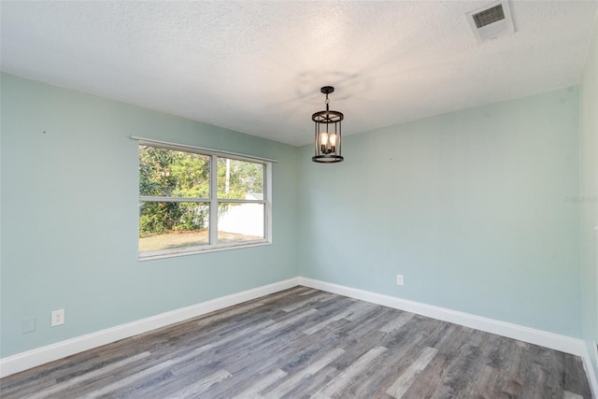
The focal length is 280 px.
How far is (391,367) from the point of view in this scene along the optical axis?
7.56 feet

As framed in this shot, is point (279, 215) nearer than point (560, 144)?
No

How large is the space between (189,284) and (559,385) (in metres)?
3.52

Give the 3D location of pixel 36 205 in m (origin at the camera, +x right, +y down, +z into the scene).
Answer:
(-2.25, 0.05, 2.39)

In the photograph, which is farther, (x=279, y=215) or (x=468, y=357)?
(x=279, y=215)

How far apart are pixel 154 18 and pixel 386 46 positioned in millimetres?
1480

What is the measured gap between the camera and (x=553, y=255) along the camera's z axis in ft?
8.48

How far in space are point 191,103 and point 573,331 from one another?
4.23 m

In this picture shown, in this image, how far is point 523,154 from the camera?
276cm

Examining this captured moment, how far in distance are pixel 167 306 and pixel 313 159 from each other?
2350mm

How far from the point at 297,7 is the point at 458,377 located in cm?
282

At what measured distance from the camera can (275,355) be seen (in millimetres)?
2506

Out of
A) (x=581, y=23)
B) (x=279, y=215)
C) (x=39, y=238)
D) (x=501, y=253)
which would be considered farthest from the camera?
(x=279, y=215)

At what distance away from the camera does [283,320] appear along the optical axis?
3.28m

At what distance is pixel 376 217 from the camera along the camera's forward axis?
3863 mm

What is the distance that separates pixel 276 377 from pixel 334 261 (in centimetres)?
228

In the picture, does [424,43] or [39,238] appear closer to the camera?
[424,43]

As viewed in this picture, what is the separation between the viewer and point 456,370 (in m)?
2.25

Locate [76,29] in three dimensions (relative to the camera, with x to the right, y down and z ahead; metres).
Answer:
(-1.39, -1.06, 1.74)

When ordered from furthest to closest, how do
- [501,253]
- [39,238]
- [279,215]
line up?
[279,215] → [501,253] → [39,238]

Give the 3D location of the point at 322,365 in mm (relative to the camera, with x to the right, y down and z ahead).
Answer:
(200, 1393, 2334)

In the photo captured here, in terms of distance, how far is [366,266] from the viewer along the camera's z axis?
12.9ft

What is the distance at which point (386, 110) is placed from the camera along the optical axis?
3.18 meters
